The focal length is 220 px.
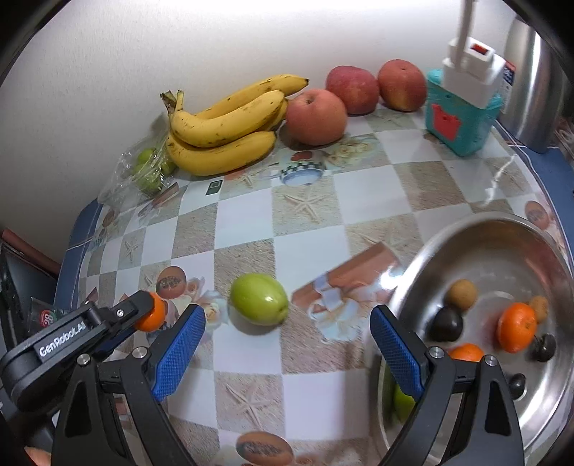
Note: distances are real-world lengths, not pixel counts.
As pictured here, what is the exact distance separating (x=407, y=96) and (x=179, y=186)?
13.93 inches

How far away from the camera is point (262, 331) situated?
6.98 inches

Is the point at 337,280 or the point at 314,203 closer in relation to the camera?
the point at 337,280

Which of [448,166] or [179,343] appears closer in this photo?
[179,343]

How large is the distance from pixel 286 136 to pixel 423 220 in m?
0.205

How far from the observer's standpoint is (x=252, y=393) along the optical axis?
0.156 m

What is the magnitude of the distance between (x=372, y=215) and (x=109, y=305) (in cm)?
37.7

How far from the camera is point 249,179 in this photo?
0.252 m

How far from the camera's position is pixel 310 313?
172mm

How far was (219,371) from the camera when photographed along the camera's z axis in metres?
0.172

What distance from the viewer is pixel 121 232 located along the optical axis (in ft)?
1.009

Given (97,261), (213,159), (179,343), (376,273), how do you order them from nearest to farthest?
(179,343) → (376,273) → (213,159) → (97,261)

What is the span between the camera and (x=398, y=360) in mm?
74

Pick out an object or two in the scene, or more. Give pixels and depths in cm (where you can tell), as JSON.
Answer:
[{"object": "green fruit", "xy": [259, 299], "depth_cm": 15.3}, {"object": "teal box", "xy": [461, 118]}, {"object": "steel bowl", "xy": [463, 229], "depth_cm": 12.7}, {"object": "steel kettle", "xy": [538, 90]}]

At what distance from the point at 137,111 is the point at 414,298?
504mm

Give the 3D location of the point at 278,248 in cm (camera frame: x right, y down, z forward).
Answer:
(-0.7, 0.1, 20.3)

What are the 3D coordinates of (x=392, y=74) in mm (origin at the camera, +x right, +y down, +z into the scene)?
(141, -227, 198)

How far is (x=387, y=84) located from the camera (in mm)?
211
